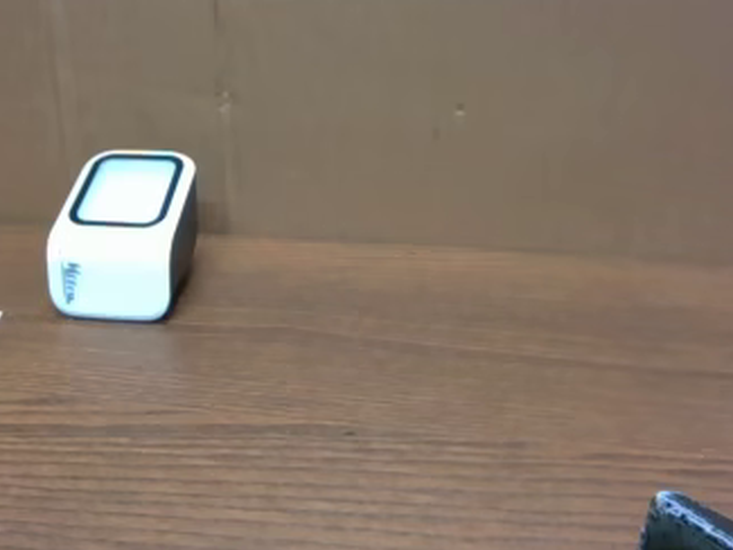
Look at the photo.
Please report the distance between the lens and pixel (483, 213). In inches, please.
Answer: 24.9in
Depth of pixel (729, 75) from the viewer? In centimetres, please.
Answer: 57.2cm
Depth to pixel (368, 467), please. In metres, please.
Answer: 0.383m
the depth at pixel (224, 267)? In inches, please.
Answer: 23.3in
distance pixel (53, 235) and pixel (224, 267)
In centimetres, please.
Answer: 14.5cm
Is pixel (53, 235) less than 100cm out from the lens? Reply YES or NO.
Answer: YES
